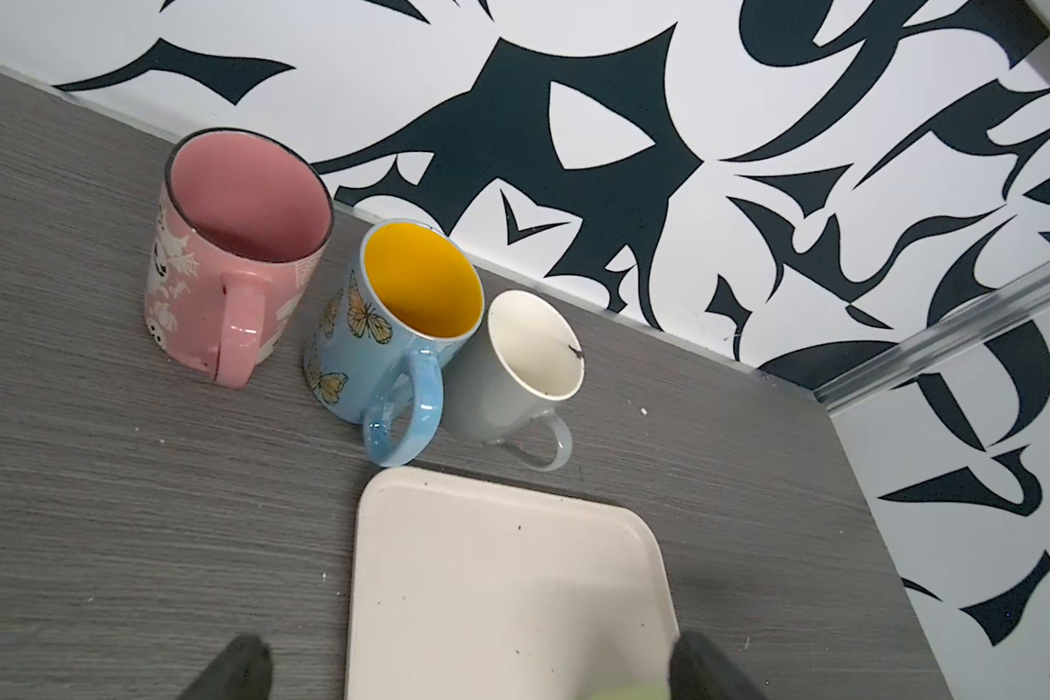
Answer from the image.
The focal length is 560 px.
1. Image-space vertical direction needed to move the blue butterfly mug seen at [357, 338] onto the pink mug seen at [247, 207]: up or down?
up
2. Does the pink mug seen at [247, 207] need moving right or left to be centred horizontally in the frame?
right
